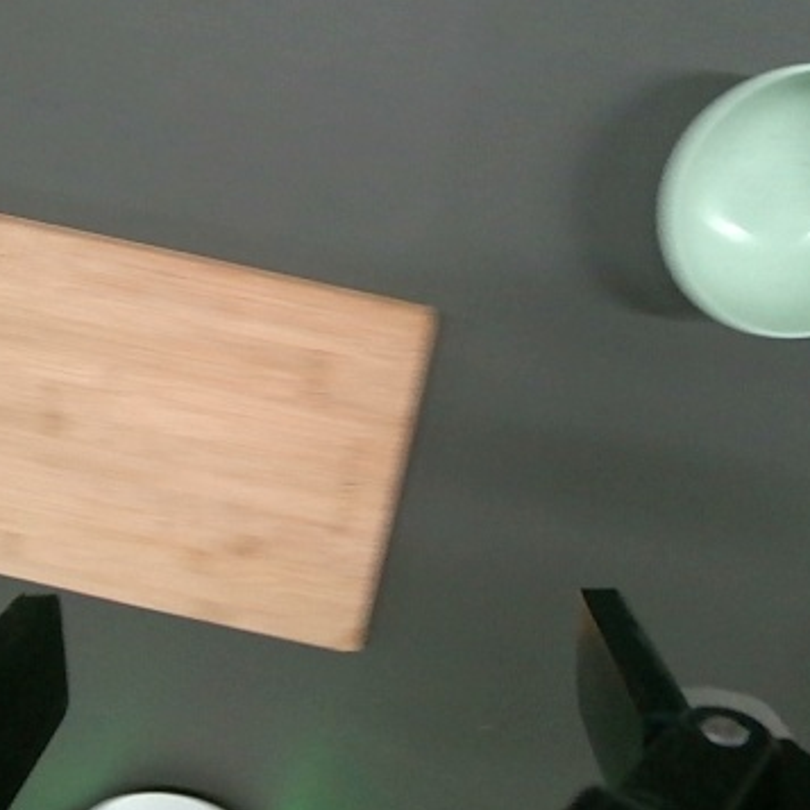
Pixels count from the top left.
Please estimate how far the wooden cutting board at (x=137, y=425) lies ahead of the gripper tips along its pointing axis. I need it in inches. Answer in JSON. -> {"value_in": 14.4}
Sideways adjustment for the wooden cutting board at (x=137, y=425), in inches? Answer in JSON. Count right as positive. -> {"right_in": -5.4}
